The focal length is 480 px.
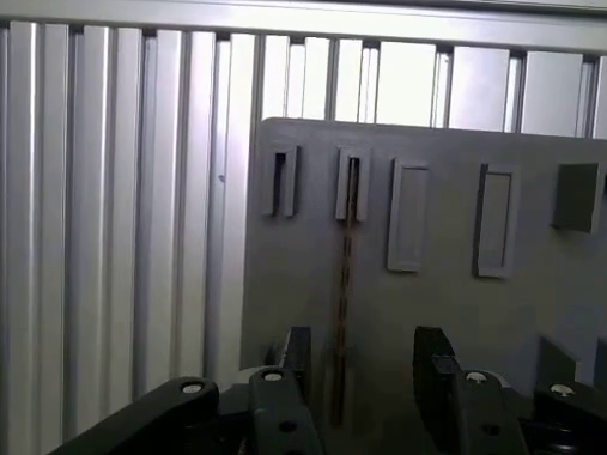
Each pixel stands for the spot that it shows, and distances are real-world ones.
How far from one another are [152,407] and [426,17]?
228 mm

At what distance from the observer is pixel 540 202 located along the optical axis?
0.242 meters

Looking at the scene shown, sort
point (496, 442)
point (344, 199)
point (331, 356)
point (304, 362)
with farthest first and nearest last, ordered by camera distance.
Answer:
point (331, 356) → point (344, 199) → point (304, 362) → point (496, 442)

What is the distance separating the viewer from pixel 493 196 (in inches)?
9.35

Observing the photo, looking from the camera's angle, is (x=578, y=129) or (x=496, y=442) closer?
(x=496, y=442)

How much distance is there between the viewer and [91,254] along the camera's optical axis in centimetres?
26.8

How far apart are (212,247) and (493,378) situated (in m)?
0.184

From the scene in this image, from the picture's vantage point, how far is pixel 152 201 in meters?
0.262

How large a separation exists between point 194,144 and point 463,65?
151mm

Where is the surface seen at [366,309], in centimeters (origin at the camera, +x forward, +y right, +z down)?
(25.4, 3.4, 4.4)

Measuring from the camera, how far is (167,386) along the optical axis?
0.107m

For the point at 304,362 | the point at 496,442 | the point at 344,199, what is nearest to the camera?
the point at 496,442

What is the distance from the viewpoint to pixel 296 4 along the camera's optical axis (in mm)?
248

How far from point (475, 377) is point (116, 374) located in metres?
0.225

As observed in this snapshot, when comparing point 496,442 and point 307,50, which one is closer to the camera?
point 496,442

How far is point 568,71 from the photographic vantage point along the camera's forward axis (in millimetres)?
242

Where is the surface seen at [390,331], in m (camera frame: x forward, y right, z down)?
(0.255, 0.047, 0.056)

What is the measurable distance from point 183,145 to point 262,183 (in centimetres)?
5.7

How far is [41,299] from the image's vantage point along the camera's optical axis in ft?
0.891

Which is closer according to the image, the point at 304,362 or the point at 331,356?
the point at 304,362

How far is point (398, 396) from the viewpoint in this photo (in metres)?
0.259

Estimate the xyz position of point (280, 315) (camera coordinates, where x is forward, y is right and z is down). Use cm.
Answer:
(25.7, -1.2, 4.7)

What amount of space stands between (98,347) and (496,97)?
25.9 cm
